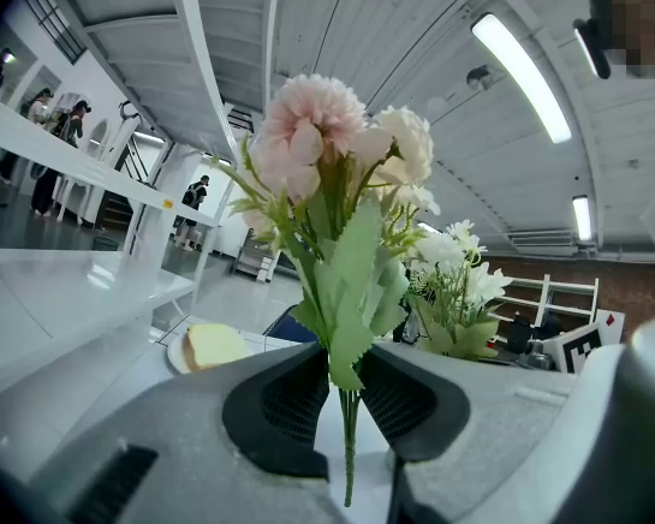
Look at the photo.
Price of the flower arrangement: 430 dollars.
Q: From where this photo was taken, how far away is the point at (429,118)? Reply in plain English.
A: The estimated depth of the point at (429,118) from the camera is 1.54 meters.
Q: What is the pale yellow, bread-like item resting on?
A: A white plate
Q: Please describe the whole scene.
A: A gripper with black ribbed fingers holds a bunch of artificial-looking flowers by the stems, with more white flowers behind it. The setting is a bright indoor space with a white ceiling, long lights and white furniture. A few people are standing in the background on the left.
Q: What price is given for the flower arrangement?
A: The price given for the flower arrangement is 430 dollars.
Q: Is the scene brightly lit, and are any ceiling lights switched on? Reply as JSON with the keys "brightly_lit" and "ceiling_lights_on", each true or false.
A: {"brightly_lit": true, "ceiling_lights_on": true}
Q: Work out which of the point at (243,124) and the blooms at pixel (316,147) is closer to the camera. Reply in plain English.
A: Of the point at (243,124) and the blooms at pixel (316,147), the lower depth value goes to the blooms at pixel (316,147).
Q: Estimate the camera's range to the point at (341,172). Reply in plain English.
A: The point at (341,172) sits 0.09 meters from the camera.
